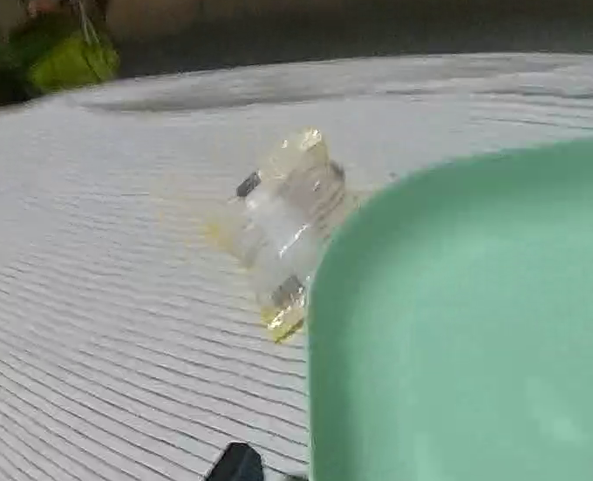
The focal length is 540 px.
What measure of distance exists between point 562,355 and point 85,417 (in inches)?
6.14

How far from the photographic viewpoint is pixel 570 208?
0.141 meters

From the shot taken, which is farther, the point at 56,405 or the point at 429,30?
the point at 429,30

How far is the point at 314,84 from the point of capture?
0.282 m

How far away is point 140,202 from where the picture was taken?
265 mm

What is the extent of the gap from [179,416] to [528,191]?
12.5cm

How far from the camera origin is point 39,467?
6.53 inches

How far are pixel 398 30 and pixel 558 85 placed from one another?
23.37 inches

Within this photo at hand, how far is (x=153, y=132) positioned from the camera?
32.4cm

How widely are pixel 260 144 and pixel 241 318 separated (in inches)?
4.29

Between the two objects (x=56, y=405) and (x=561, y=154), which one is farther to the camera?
(x=56, y=405)

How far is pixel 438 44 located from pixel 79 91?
0.512 m

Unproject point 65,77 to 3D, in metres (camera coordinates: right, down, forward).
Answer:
(-0.618, -0.425, 1.274)

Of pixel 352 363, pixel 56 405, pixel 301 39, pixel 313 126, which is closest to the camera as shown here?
pixel 352 363

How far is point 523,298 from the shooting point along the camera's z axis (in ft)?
0.439

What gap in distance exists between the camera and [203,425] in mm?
153

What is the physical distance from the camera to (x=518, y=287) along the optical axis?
136mm

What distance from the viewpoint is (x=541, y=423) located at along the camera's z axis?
0.362 ft

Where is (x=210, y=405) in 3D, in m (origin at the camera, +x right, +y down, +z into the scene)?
(-0.028, 0.049, 0.157)

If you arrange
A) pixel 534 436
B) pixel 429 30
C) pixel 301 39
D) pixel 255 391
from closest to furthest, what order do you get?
pixel 534 436 → pixel 255 391 → pixel 429 30 → pixel 301 39

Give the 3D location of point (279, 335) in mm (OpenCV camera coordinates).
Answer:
(-6, 29, 165)

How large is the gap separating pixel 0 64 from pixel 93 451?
148.6 centimetres

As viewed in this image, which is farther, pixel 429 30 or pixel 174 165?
pixel 429 30
